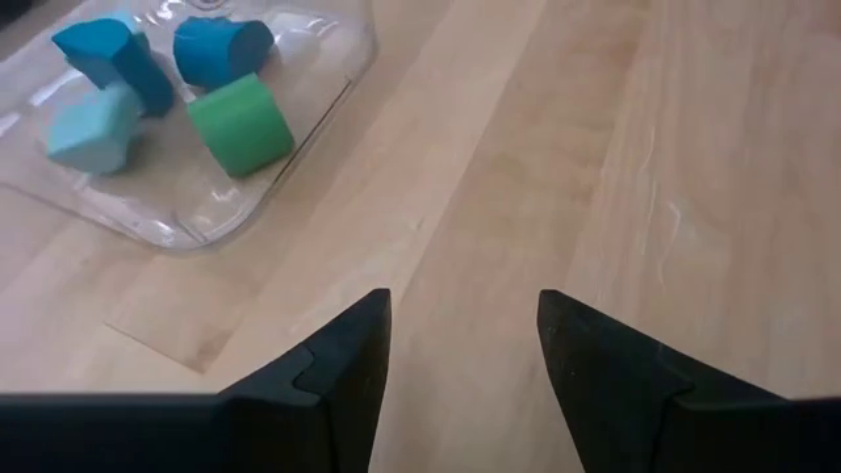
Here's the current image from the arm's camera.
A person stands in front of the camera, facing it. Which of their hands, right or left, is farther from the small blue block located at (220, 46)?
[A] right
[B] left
B
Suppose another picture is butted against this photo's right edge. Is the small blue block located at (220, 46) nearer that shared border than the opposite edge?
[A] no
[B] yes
A
